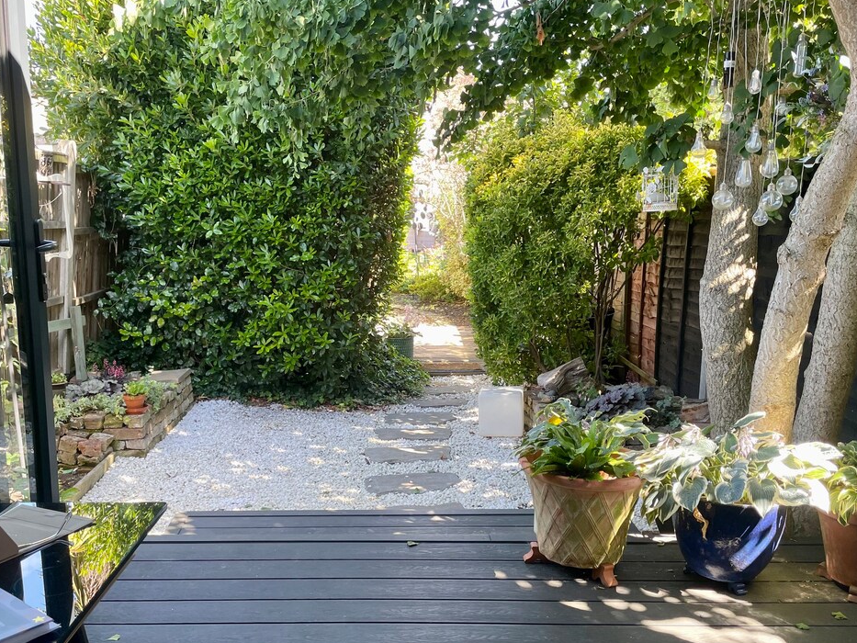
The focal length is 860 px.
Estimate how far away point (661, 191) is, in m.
4.633
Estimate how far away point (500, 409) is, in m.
5.504
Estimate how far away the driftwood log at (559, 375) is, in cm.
557.4
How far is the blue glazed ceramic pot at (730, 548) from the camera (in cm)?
257.4
